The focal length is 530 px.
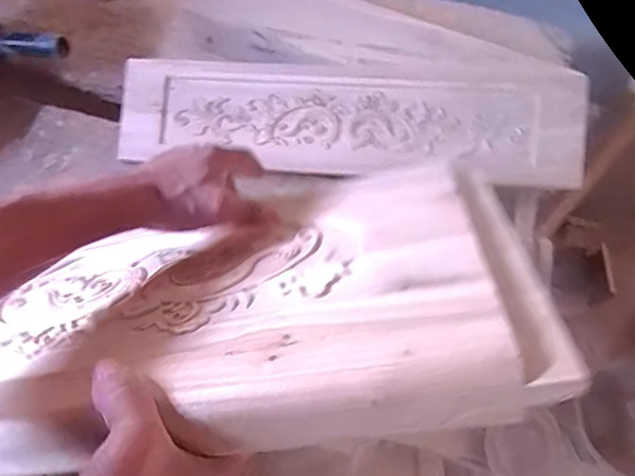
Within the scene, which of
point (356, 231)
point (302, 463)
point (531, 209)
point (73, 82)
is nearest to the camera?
point (356, 231)

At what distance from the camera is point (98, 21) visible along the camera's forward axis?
858 millimetres

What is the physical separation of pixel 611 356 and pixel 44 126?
1.298m

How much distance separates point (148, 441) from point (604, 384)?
4.209ft

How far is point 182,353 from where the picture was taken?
33.5 centimetres

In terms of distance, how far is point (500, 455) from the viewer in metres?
0.594

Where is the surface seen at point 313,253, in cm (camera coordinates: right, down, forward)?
(-0.3, 1.2, 41.0)

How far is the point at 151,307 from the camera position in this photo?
1.298 ft

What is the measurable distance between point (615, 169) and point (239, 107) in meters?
1.060

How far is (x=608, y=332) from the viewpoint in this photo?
1504 mm

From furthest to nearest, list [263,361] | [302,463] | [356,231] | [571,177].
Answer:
[302,463] > [571,177] > [356,231] > [263,361]

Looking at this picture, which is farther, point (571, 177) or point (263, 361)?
point (571, 177)

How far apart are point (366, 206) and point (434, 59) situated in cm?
33.2

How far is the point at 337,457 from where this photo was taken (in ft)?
3.869

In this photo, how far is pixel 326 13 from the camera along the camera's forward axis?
2.376 ft

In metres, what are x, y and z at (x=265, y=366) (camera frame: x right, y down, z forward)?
(-0.030, 0.073, 0.299)

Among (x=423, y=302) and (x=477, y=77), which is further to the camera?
(x=477, y=77)

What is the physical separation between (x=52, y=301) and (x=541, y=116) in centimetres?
57.3

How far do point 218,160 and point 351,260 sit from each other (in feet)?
0.516

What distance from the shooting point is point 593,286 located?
4.435 ft

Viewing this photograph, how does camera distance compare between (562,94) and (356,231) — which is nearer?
(356,231)

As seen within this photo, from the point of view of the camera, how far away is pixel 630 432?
1.201m

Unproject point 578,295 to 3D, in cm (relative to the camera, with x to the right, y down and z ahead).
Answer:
(68.5, 15.2, 138.1)
